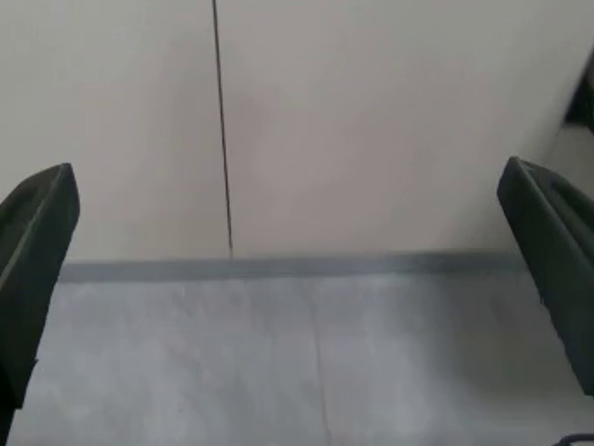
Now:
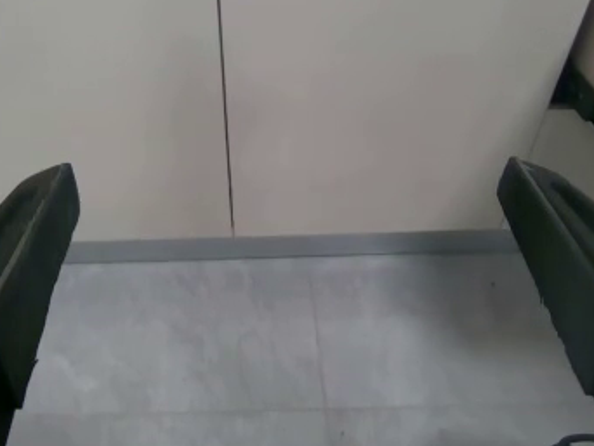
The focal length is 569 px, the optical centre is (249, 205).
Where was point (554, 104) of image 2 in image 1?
[569, 123]
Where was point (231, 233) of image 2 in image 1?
[229, 254]
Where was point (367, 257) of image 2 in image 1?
[370, 276]
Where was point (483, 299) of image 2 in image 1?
[490, 320]
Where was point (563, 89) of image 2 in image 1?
[579, 107]
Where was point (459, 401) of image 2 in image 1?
[466, 430]
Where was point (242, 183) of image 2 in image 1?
[240, 203]
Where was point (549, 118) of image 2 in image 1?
[564, 138]
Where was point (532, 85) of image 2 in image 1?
[544, 99]
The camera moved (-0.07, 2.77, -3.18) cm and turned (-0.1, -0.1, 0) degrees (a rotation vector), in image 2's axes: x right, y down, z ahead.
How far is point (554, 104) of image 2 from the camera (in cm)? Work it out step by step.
Match in image 1: (569, 123)
Lens distortion: small
With the camera's turn undone = (569, 123) rotated by (0.1, 0.1, 0) degrees = (570, 122)
Shift in y = 122 - 104 = 18 px
Pixels from centre = 122 - 205 = -83 px
Depth = (focal length * move down - pixels from centre * move ahead) / shift = (569 * 2.77 - (-83) * (-3.18)) / 18 = (1576.13 - 263.94) / 18 = 1312.19 / 18 = 72.9 cm
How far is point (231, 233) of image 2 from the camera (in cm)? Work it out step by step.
Match in image 1: (229, 254)
Lens distortion: small
With the camera's turn undone = (229, 254) rotated by (0.1, 0.1, 0) degrees = (230, 253)
Shift in y = 253 - 233 = 20 px
Pixels from centre = 253 - 205 = 48 px
Depth = (focal length * move down - pixels from centre * move ahead) / shift = (569 * 2.77 - 48 * (-3.18)) / 20 = (1576.13 - (-152.64)) / 20 = 1728.77 / 20 = 86.4 cm
